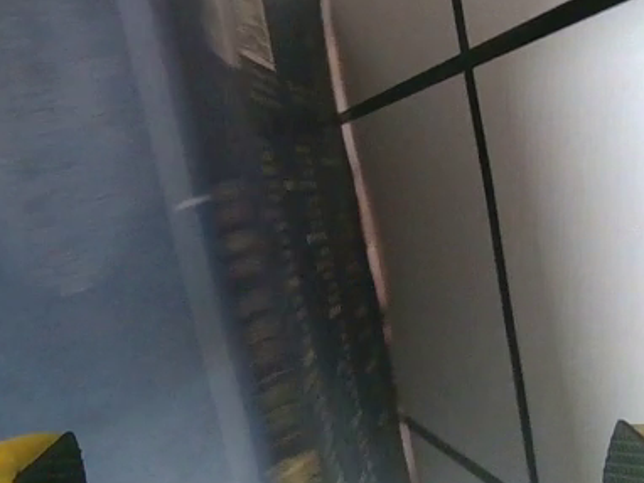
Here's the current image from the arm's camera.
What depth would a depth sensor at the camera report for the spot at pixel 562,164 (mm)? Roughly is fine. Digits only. 116
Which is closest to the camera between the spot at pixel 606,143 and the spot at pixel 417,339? spot at pixel 606,143
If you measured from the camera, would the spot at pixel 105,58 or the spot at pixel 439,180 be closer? spot at pixel 105,58
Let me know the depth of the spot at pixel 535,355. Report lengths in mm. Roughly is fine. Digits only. 137
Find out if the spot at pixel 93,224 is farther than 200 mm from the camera no
